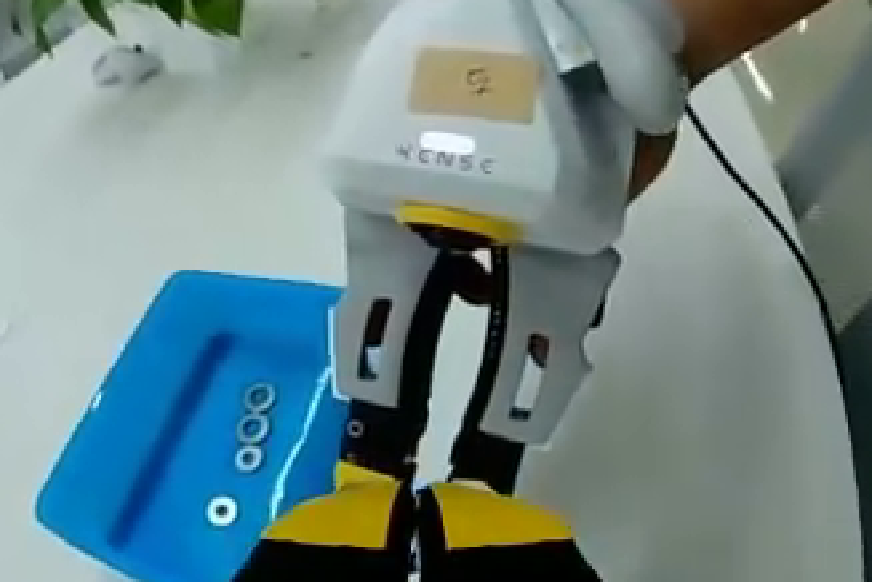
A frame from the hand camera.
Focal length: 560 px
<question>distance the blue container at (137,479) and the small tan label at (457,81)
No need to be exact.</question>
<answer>roughly 270mm</answer>
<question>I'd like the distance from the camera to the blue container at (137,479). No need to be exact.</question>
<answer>roughly 256mm</answer>
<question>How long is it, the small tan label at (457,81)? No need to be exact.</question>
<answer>roughly 25mm</answer>
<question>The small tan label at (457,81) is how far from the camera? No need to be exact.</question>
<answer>roughly 110mm</answer>
